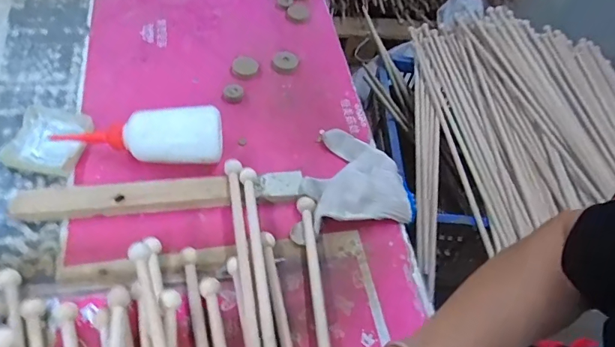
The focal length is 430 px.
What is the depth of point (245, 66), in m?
0.589
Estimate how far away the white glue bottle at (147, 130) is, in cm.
47.6
